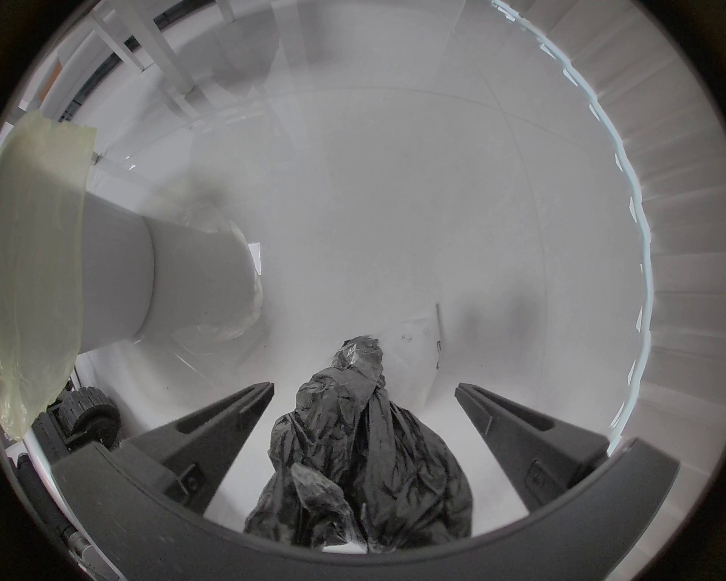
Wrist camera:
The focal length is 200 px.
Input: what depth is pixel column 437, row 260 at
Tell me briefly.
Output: Pixel column 437, row 260 is at a depth of 193 millimetres.
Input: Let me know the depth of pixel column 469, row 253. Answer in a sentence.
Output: Pixel column 469, row 253 appears at a camera distance of 195 millimetres.
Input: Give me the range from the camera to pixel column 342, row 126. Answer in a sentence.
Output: Along the camera's viewing axis, pixel column 342, row 126 is 183 millimetres out.
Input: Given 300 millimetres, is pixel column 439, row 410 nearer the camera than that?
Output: yep
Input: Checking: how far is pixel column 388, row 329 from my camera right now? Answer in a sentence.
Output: From the look of it, pixel column 388, row 329 is 191 millimetres from the camera.
